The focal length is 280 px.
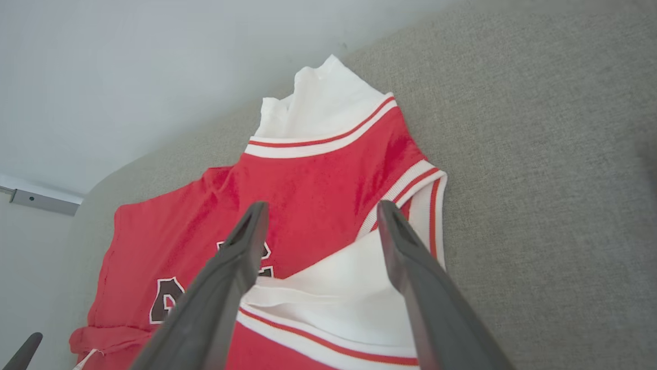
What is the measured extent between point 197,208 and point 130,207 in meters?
0.156

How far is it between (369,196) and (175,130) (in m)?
0.564

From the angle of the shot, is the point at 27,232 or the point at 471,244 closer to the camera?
the point at 471,244

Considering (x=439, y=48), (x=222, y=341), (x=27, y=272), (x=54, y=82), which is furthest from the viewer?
(x=27, y=272)

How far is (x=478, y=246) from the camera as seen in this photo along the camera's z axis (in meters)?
0.157

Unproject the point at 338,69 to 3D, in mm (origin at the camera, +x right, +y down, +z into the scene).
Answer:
(10, -113, 268)

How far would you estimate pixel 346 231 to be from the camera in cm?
19.6

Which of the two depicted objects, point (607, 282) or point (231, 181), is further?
point (231, 181)

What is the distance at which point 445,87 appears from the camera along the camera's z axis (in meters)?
0.205

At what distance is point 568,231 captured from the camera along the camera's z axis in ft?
0.457

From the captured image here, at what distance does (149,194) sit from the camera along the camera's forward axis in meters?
0.372

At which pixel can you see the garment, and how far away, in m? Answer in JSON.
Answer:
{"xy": [320, 163], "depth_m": 0.224}

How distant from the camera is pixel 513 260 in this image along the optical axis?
14.7 centimetres

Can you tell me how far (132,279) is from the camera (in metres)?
0.315

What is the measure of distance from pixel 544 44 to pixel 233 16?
364mm

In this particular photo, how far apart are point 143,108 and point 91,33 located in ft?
0.554

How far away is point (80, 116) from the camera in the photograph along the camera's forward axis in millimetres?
555

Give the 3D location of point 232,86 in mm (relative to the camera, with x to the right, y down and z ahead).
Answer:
(-172, -176, 492)
